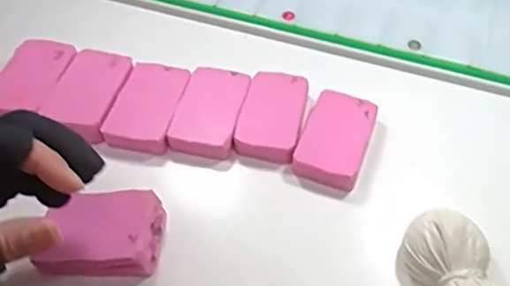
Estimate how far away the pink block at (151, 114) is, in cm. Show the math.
Edges: (158, 63), (130, 150)
True span ≈ 6.9 cm
Span in the image = √((158 − 130)² + (150 − 63)²) = 91 px
Focal length ≈ 540 px
Depth = focal length × true span ÷ span in the image = 540 × 6.9 ÷ 91 = 40.9 cm
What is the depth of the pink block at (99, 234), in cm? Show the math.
Edges: (31, 260), (158, 263)
True span ≈ 7.8 cm
Span in the image = √((158 − 31)² + (263 − 260)²) = 127 px
Depth = focal length × true span ÷ span in the image = 540 × 7.8 ÷ 127 = 33.2 cm
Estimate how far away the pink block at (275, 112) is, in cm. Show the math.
Edges: (282, 73), (259, 160)
True span ≈ 6.7 cm
Span in the image = √((282 − 259)² + (160 − 73)²) = 90 px
Depth = focal length × true span ÷ span in the image = 540 × 6.7 ÷ 90 = 40.2 cm
